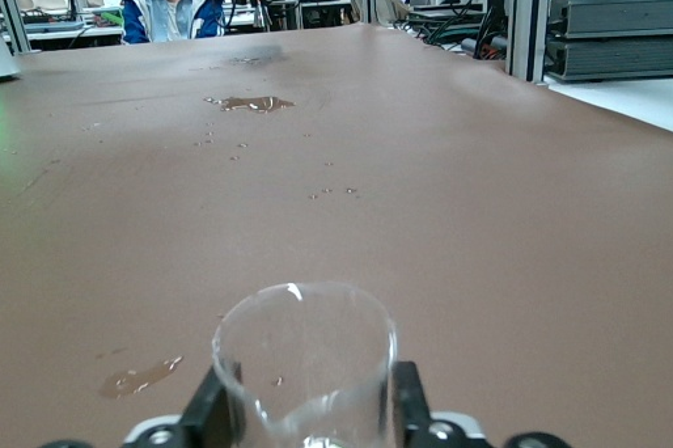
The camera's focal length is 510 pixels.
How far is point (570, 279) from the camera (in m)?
0.28
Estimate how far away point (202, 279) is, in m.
0.30
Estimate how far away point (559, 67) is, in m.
0.80
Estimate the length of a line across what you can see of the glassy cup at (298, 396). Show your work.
True size ≈ 4.3 cm
Edges: (229, 396), (386, 396)
Size in the image = 386 − 229 = 157 px
